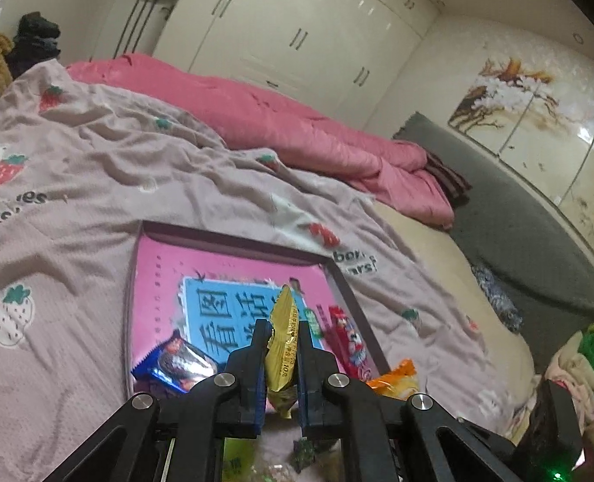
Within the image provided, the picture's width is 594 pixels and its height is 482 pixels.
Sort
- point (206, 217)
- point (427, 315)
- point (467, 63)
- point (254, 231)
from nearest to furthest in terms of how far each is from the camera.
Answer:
point (206, 217)
point (254, 231)
point (427, 315)
point (467, 63)

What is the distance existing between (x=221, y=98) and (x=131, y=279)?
66.0 cm

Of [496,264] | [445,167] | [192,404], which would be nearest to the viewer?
[192,404]

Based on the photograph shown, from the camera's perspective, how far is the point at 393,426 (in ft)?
0.196

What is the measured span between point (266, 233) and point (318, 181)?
30.2cm

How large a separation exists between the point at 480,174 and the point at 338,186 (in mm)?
1429

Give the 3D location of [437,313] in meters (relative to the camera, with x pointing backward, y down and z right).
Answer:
(-0.511, 0.153, 0.306)

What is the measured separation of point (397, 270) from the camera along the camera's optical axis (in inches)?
22.67

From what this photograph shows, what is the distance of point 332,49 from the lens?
2197mm

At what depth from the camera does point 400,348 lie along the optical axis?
1.307 ft

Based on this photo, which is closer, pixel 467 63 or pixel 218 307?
pixel 218 307

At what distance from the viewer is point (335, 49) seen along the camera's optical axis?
7.227ft

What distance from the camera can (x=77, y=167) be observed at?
0.921 feet

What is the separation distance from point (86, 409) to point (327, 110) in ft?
9.953

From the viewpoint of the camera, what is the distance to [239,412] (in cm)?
6.5

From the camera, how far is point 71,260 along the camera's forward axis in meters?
0.206

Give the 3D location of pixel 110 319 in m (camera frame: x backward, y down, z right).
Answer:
(-0.200, 0.072, -0.176)

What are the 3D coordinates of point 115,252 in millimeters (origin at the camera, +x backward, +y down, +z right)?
(-257, 10, -207)

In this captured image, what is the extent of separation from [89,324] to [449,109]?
2676 millimetres

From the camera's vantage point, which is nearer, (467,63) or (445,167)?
(445,167)

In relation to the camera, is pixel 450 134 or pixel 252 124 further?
pixel 450 134

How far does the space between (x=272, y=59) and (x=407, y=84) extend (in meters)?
1.455

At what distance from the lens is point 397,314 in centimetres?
45.7
